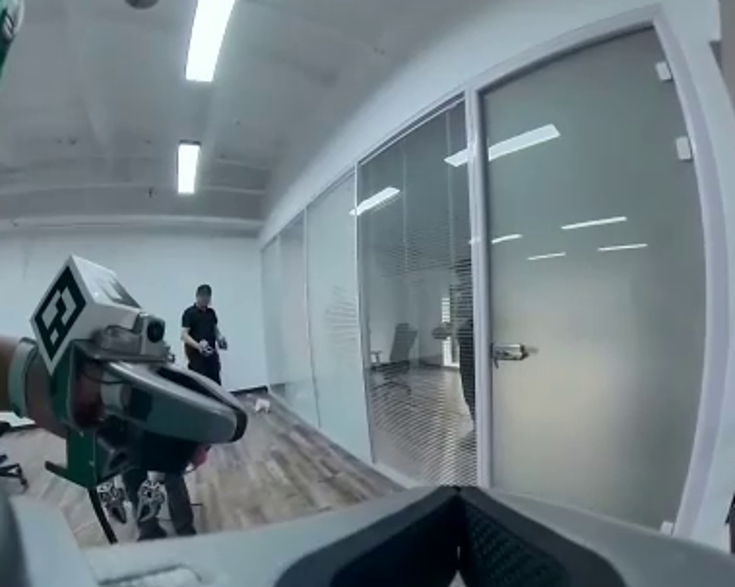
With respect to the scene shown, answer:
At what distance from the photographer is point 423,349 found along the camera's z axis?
1629 mm

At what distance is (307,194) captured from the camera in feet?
10.529

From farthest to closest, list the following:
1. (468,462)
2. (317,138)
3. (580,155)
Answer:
1. (317,138)
2. (468,462)
3. (580,155)

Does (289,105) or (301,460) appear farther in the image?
(289,105)

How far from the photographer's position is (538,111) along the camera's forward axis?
1.068 meters

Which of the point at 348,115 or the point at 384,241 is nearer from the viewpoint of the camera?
the point at 384,241

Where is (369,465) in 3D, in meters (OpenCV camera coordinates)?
(-0.045, 1.382, 2.174)

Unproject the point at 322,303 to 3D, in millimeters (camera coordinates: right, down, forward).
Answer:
(-415, 87, 2825)

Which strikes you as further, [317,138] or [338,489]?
[317,138]

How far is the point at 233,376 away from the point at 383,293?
3949mm

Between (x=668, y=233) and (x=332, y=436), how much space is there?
3027mm

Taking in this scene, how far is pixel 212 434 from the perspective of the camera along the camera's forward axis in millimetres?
179

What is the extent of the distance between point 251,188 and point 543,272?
488.6 centimetres

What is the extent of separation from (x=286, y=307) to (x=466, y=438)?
300.3 centimetres

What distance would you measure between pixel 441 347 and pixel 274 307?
10.958 ft

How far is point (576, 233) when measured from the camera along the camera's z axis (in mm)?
928

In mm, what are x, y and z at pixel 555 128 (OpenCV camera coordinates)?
(727, -728, 1001)

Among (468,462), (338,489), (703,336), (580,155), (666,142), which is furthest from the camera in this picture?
(338,489)

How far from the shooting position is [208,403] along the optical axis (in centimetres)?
18.2

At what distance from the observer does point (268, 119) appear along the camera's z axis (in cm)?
363.4

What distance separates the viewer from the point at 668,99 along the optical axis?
23.79 inches

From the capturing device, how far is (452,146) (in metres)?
1.472

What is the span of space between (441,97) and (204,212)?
4346mm
